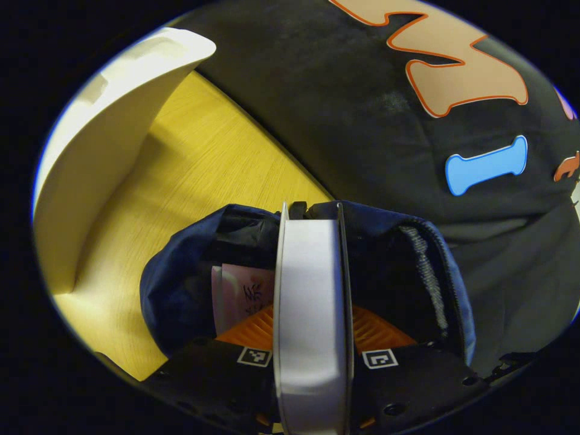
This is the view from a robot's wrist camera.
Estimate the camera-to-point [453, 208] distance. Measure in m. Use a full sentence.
Looking through the camera, point [453, 208] is about 0.407 m away.

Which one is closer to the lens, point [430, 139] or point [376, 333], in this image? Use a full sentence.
When point [430, 139] and point [376, 333] are compared by distance to the camera, the closer is point [376, 333].

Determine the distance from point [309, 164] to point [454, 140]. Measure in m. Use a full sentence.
The vector from point [309, 164] to point [454, 140] has a length of 0.335 m.

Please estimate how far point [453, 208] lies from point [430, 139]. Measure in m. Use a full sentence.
A straight line from point [453, 208] to point [430, 139] would be 0.281 m long.

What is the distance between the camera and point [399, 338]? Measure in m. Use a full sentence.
In camera coordinates, point [399, 338] has a depth of 0.065 m.

